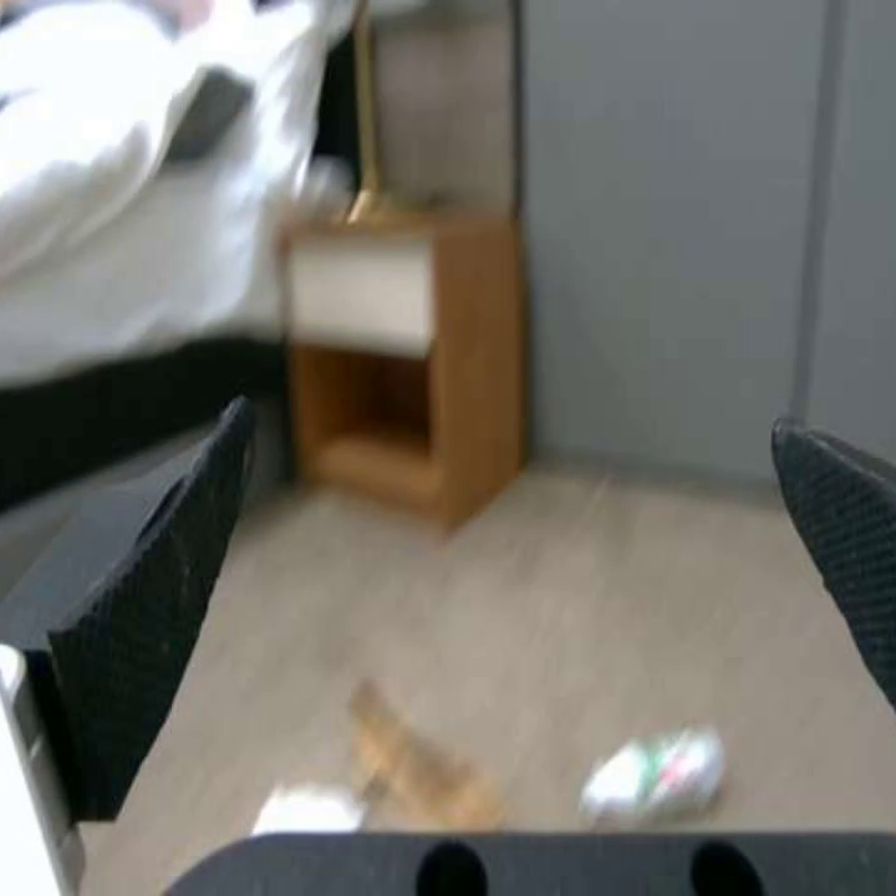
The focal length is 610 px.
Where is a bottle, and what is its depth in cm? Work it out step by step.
Location: (655, 774)
Opposite edges: (581, 794), (723, 766)
Size in pixels = √((723 − 581)² + (794 − 766)²) = 145 px
True size ≈ 13.3 cm
Depth = focal length × true size / size in pixels = 610 × 13.3 / 145 = 56.0 cm
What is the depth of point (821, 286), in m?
1.001
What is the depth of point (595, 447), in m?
1.250
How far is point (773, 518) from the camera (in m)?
1.041
